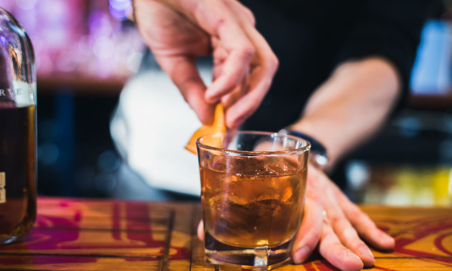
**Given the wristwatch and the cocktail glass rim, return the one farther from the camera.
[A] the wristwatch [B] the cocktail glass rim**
A

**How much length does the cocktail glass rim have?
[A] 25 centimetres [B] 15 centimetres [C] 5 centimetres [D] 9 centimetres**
D

